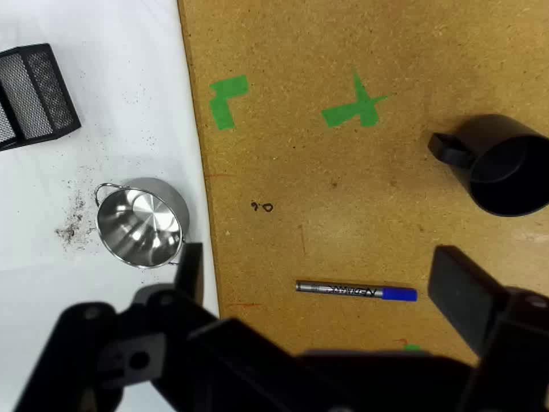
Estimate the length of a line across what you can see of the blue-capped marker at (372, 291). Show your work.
Real span ≈ 16.3 cm
Endpoints: (295, 286), (417, 295)
Span in pixels = √((417 − 295)² + (295 − 286)²) = 122 px
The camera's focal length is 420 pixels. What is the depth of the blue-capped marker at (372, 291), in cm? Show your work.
Depth = focal length × real span / span in pixels = 420 × 16.3 / 122 = 56.1 cm
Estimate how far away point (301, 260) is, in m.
0.588
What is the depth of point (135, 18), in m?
0.496
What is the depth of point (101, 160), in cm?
58.1
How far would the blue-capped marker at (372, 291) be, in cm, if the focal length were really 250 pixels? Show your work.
Depth = focal length × real span / span in pixels = 250 × 16.3 / 122 = 33.4 cm
